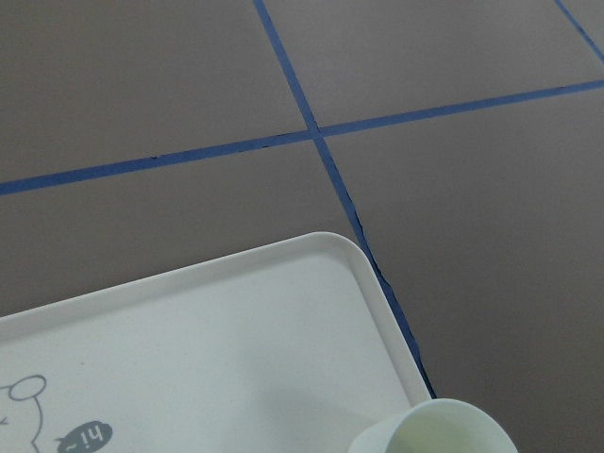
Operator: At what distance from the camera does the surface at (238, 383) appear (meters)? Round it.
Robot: 0.28
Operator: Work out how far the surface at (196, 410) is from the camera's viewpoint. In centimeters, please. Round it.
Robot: 27
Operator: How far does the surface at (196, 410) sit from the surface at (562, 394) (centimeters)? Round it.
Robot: 26
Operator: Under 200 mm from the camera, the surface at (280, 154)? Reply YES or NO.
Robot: NO.
